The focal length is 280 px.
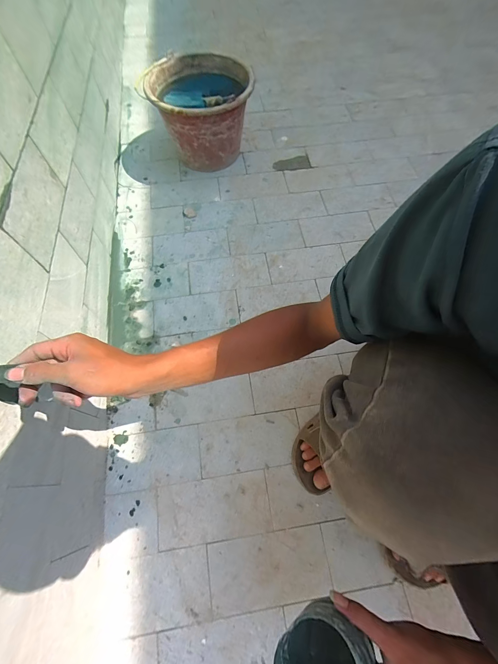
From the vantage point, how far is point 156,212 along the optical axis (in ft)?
2.583

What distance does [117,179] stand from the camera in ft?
2.661

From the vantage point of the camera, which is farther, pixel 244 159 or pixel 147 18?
pixel 147 18

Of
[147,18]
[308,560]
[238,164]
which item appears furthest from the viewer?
[147,18]

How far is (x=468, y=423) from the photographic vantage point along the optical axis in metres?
0.157

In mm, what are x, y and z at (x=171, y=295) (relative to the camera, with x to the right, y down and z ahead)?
(-189, -88, 685)

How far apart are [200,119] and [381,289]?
0.703m

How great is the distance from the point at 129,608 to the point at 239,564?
0.606 feet

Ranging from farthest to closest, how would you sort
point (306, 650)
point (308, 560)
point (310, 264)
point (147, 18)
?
point (147, 18)
point (310, 264)
point (308, 560)
point (306, 650)

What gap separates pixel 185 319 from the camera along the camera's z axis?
0.658 metres

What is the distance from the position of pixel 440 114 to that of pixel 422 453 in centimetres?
125.7

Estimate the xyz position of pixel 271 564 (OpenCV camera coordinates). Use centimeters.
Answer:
(3.7, 39.3, 47.8)

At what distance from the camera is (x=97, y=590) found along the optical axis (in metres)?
0.455

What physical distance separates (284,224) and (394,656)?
78.1cm

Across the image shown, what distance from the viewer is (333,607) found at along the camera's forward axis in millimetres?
302

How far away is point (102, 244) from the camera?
666 mm

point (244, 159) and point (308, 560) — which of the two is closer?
point (308, 560)

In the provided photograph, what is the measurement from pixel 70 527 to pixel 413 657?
1.461ft

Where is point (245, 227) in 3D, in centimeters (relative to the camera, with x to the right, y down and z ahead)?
(-0.8, -28.4, 76.8)

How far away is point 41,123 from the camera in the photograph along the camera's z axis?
0.485m

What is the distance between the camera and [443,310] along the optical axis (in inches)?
7.28

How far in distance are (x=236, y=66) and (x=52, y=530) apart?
1.058 m
